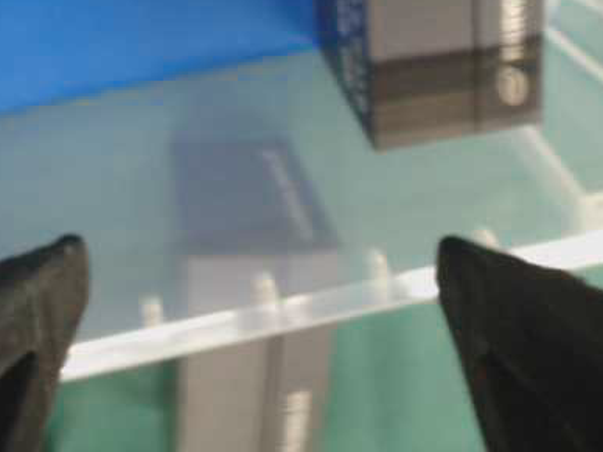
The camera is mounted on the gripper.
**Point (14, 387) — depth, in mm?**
About 141 mm

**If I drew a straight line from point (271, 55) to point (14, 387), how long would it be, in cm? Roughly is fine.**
About 25 cm

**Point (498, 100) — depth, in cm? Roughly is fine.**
About 29 cm

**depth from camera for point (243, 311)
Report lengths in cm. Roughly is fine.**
About 26 cm

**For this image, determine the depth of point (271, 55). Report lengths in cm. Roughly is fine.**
About 37 cm

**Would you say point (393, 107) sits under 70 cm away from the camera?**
Yep

